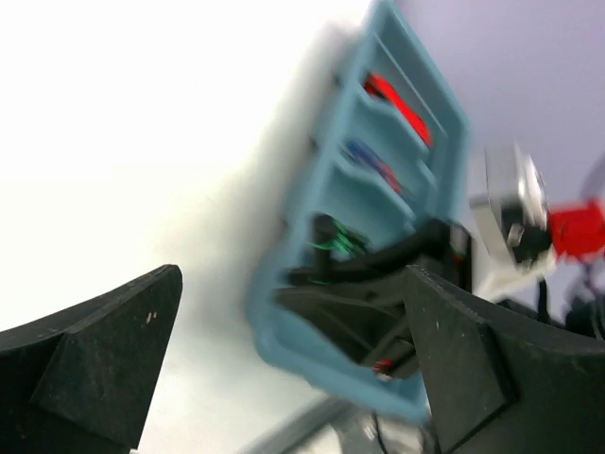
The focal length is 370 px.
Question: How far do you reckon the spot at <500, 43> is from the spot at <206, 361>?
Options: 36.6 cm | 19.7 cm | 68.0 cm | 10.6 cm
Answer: 68.0 cm

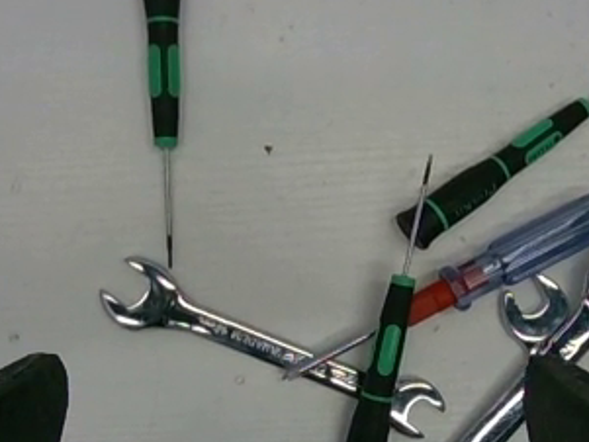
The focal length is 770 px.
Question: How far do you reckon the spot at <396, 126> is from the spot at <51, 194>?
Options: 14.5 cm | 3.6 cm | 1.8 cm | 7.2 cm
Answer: 14.5 cm

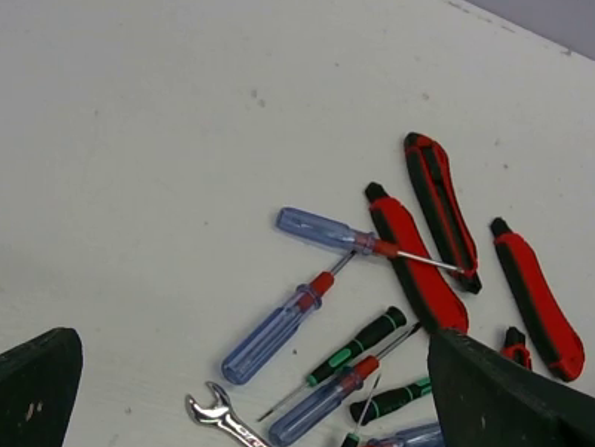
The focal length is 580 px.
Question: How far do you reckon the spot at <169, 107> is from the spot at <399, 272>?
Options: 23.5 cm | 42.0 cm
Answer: 23.5 cm

